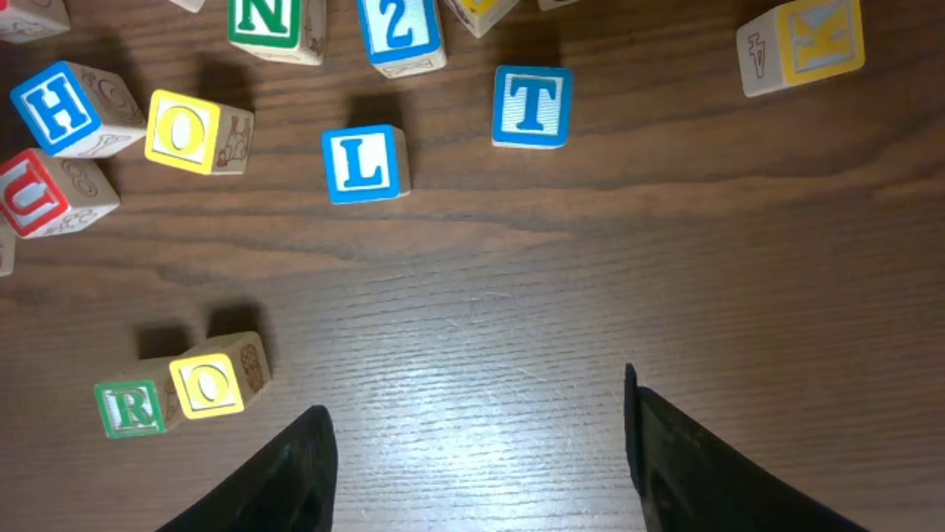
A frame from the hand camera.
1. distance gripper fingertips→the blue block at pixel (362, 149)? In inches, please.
5.4 in, roughly.
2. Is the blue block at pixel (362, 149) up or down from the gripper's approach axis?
The gripper should go up.
